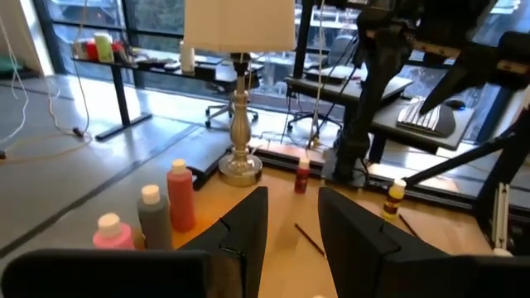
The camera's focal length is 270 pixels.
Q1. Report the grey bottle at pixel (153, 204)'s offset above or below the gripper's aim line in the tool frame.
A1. You'd move 179 mm down.

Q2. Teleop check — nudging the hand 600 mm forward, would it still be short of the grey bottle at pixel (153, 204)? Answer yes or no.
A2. No.

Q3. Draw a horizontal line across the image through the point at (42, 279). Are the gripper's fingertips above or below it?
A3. In the image, the gripper's fingertips are above the point at (42, 279).

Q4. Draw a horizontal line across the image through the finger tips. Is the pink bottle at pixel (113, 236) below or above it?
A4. The pink bottle at pixel (113, 236) appears below the finger tips in the image.

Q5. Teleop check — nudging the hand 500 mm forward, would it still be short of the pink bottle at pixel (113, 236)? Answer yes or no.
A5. No.

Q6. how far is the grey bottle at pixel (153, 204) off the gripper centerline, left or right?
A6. Just about 201 mm to the left.

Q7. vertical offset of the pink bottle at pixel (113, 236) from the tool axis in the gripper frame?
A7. Move 186 mm down.

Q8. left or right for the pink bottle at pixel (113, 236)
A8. I'm going with left.

